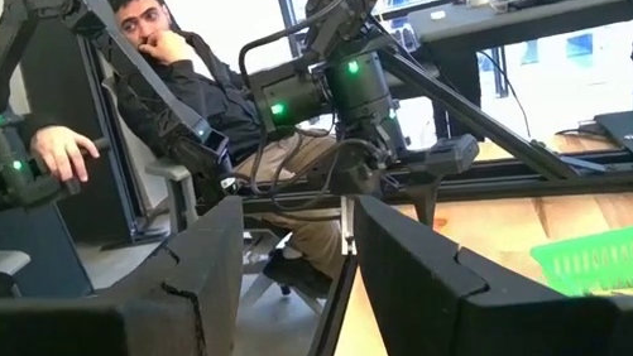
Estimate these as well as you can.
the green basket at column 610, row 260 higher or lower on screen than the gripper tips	lower
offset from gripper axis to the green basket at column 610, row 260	right 25 centimeters, down 14 centimeters
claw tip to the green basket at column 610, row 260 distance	33 centimeters
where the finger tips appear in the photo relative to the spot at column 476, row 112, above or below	below
